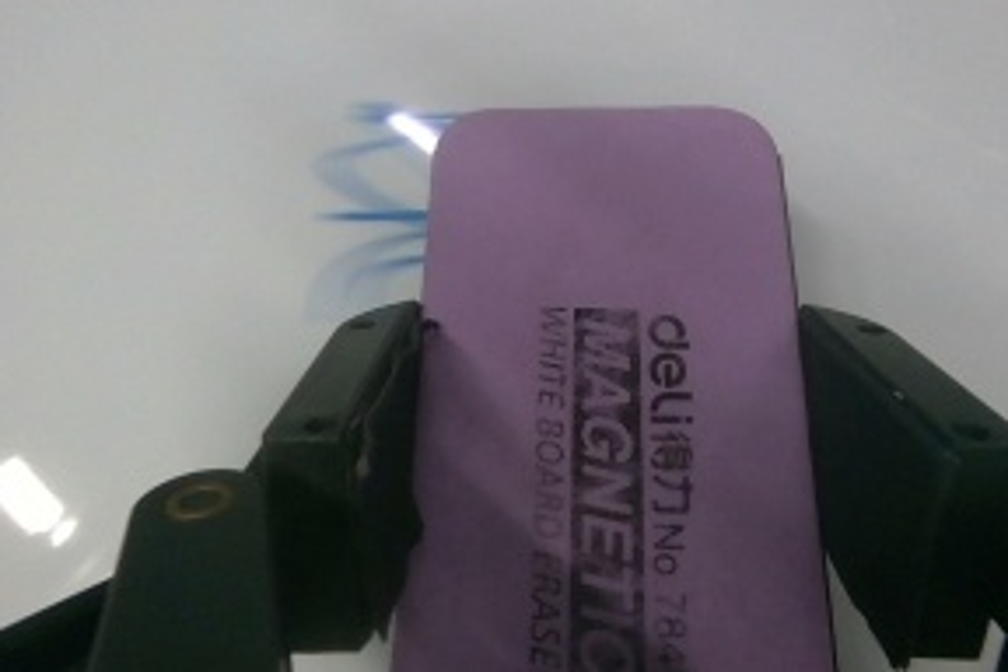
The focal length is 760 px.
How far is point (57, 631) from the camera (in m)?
0.06
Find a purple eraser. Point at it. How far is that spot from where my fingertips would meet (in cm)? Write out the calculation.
Where the fingertips would meet: pixel (590, 369), depth ≈ 11.2 cm
Purple eraser: pixel (617, 614), depth ≈ 7.9 cm
Ahead = object depth − fingertip depth = 7.9 − 11.2 = -3.3 cm
Right of the fingertips ≈ 0.0 cm
Down from the fingertips ≈ 2.4 cm
Distance = √(ahead² + right² + down²) = √((-3.3)² + 0.0² + 2.4²) = 4.1 cm
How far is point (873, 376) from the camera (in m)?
0.08
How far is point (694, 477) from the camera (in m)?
0.08
